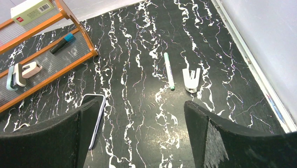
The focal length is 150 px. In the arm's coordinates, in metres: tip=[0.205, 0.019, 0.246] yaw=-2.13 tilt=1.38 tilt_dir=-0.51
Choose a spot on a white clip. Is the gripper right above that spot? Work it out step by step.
White clip: at (191, 80)
Where the gripper would land: (171, 140)
Error right in the image: about 0.068 m
Error up in the image: about 0.139 m
Image right, in the arm's axes = (cos(yaw), sin(yaw)) = (cos(-2.13), sin(-2.13)) = (-0.531, -0.848)
Image up, in the arm's axes = (-sin(yaw), cos(yaw)) = (0.848, -0.531)
Move = error right * image right + error up * image up = 0.068 * (-0.531, -0.848) + 0.139 * (0.848, -0.531) = (0.082, -0.131) m
Goal = tip + move = (0.205, 0.019) + (0.082, -0.131) = (0.287, -0.112) m
Distance to move = sqrt(0.082^2 + (-0.131)^2) = 0.155 m
Lined up (within 0.02 m)? 0.155 >= 0.02, so no
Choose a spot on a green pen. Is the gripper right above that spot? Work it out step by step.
Green pen: at (169, 70)
Where the gripper would land: (171, 140)
Error right in the image: about 0.013 m
Error up in the image: about 0.190 m
Image right, in the arm's axes = (cos(yaw), sin(yaw)) = (cos(-2.13), sin(-2.13)) = (-0.531, -0.848)
Image up, in the arm's axes = (-sin(yaw), cos(yaw)) = (0.848, -0.531)
Move = error right * image right + error up * image up = 0.013 * (-0.531, -0.848) + 0.190 * (0.848, -0.531) = (0.154, -0.112) m
Goal = tip + move = (0.205, 0.019) + (0.154, -0.112) = (0.359, -0.093) m
Distance to move = sqrt(0.154^2 + (-0.112)^2) = 0.190 m
Lined up (within 0.02 m)? 0.190 >= 0.02, so no
